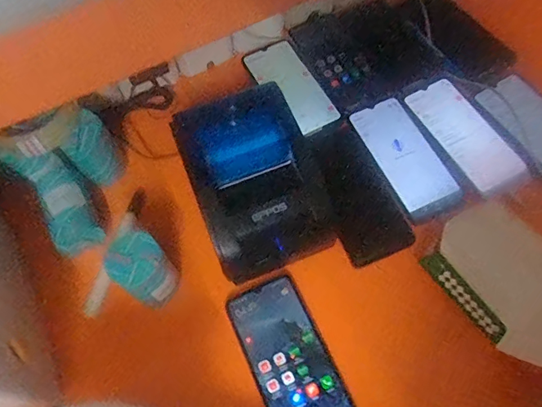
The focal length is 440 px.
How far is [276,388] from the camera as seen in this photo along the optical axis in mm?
411

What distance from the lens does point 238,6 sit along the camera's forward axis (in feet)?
2.04

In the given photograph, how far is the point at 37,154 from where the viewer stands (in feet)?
1.54

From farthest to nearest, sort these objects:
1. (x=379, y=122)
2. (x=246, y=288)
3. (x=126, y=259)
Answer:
1. (x=379, y=122)
2. (x=246, y=288)
3. (x=126, y=259)

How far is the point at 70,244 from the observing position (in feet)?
1.52

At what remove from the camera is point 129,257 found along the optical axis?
39.9cm

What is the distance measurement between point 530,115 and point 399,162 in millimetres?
147

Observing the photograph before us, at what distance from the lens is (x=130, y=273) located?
1.289ft

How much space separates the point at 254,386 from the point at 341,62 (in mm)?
408

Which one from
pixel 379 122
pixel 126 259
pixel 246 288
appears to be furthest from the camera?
pixel 379 122

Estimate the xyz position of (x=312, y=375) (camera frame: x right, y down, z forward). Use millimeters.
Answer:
(39, 161, 413)

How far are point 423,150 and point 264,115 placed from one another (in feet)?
0.61

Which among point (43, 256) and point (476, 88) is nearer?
point (43, 256)

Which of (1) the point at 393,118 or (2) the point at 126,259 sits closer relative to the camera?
(2) the point at 126,259

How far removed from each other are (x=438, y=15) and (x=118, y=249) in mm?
457

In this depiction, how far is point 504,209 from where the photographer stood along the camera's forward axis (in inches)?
17.54

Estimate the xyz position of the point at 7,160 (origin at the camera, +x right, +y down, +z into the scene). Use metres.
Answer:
(-0.268, -0.044, 0.459)

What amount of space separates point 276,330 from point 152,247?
144mm

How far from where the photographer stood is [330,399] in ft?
1.32

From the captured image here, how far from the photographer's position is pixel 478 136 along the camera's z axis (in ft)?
1.62

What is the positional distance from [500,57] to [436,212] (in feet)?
0.73

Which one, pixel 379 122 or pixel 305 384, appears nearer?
pixel 305 384

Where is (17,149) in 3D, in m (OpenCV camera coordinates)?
(-0.260, -0.056, 0.461)
